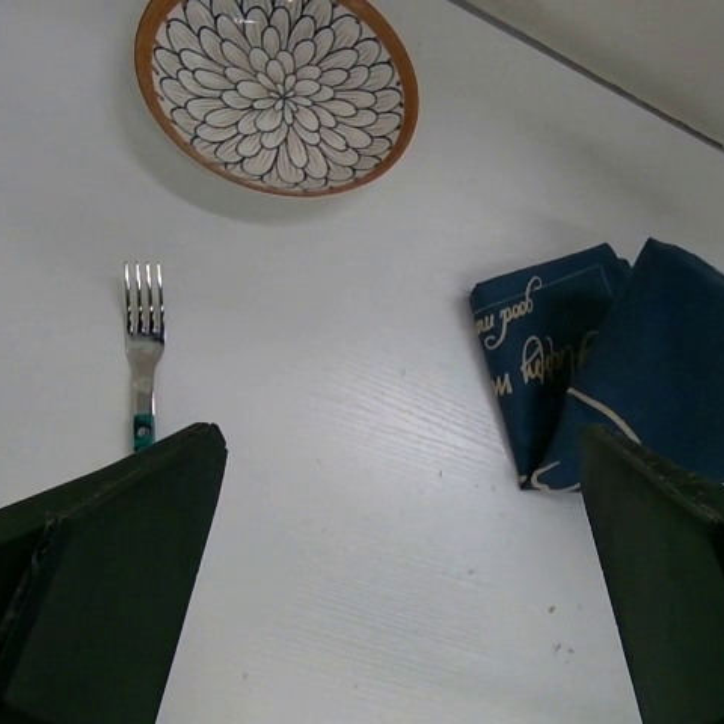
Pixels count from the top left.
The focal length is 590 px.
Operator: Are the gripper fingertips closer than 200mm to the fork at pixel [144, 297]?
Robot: no
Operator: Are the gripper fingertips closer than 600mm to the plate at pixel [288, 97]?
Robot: yes
